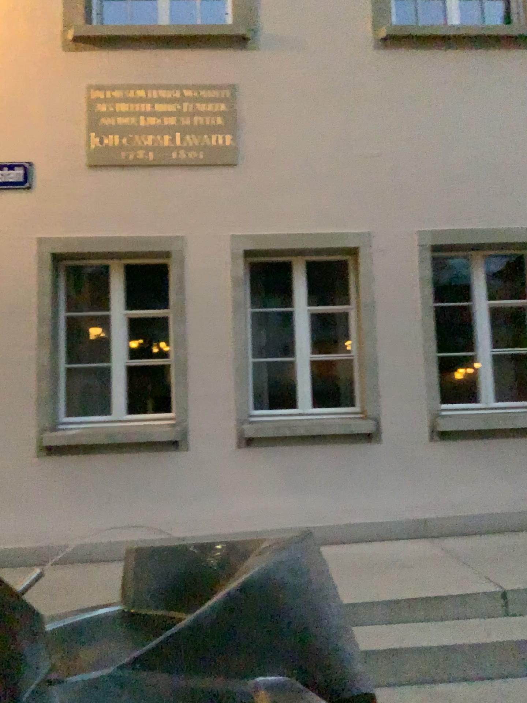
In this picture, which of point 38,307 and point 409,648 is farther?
point 38,307

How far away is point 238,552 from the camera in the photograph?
1.60m

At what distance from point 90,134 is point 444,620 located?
160 inches

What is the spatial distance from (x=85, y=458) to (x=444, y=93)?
13.0ft

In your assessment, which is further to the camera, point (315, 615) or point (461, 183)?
point (461, 183)

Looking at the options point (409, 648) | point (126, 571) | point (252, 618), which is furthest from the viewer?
point (409, 648)

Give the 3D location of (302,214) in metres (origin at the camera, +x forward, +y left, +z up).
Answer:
(4.53, -0.31, 1.00)

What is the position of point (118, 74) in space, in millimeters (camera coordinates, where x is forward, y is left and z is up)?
(4566, 1126, 2103)

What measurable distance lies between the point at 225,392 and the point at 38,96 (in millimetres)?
2712

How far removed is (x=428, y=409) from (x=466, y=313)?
870 mm

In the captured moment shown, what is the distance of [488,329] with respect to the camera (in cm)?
465

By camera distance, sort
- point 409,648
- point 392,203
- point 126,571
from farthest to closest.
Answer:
1. point 392,203
2. point 409,648
3. point 126,571

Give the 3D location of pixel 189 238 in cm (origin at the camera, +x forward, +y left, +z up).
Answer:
(446, 56, 80)

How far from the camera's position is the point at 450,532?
4125 mm

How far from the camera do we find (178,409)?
4.37 m

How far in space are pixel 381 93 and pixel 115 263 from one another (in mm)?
2512

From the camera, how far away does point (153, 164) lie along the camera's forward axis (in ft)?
14.8

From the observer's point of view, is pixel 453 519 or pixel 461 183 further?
pixel 461 183

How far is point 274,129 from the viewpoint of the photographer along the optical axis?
4.60 metres

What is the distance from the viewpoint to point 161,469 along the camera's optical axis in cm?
427

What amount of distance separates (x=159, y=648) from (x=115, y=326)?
351 centimetres

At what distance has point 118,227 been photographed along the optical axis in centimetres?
445

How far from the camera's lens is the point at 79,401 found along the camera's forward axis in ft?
14.8
